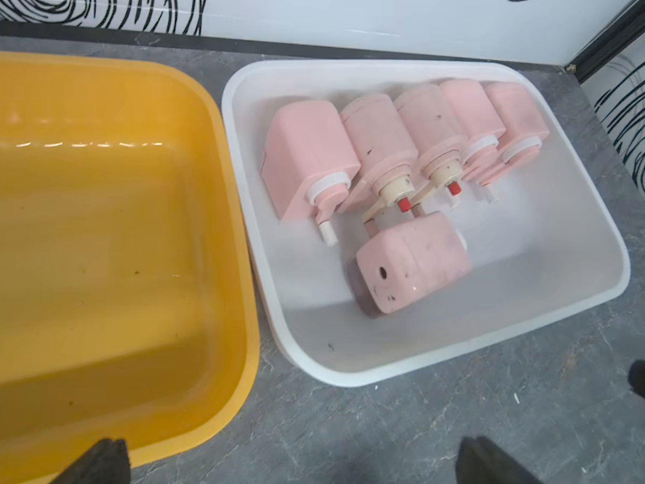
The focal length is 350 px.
> Quick one: depth of the pink sharpener near column 309, row 162? Tell me briefly.
Somewhere near 261 mm.
> Measure the width of the pink sharpener near column 309, row 162 from the image. Tell me briefly.
Somewhere near 77 mm.
> Can you measure the white storage box near column 549, row 255 to the pink sharpener near column 309, row 162? Tell me briefly.
approx 308 mm
> Tell me how wide the white storage box is. Answer in a sentence.
That'd be about 251 mm.
> Camera-to-white storage box range? Tell me briefly.
Close to 391 mm.
